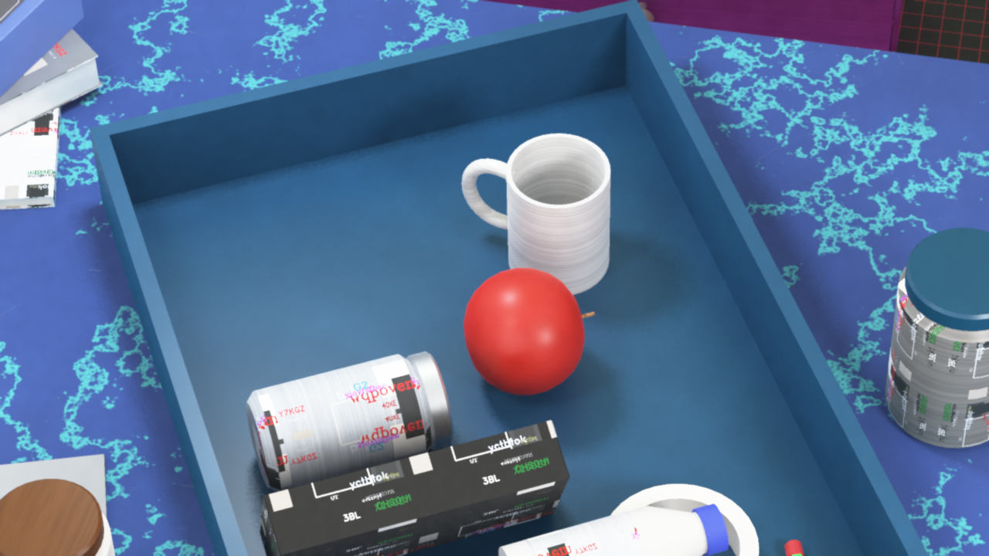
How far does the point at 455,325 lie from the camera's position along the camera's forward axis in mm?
1991

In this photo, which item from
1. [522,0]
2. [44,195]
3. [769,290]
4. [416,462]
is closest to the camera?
[416,462]

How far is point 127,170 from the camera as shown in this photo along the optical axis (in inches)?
80.65

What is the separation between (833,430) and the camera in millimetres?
1853

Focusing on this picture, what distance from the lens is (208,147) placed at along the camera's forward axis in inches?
80.97

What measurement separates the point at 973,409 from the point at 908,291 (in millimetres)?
96

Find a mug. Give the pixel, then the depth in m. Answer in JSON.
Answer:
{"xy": [552, 207], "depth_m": 1.943}

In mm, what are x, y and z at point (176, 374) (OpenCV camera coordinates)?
(-203, 62, 1873)

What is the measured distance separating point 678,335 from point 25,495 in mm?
472

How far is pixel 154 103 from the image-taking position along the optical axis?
2146mm

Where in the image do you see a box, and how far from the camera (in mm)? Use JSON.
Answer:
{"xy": [421, 499], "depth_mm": 1789}

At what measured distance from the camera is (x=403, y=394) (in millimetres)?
1866

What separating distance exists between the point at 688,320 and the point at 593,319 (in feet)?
0.213

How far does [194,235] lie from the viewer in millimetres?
2052

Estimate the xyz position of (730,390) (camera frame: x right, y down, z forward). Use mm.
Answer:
(157, 75, 1948)

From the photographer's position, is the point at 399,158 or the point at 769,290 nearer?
the point at 769,290

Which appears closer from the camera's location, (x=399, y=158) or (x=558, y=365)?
(x=558, y=365)

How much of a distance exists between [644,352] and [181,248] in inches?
13.14

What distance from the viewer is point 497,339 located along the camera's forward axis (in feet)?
6.214
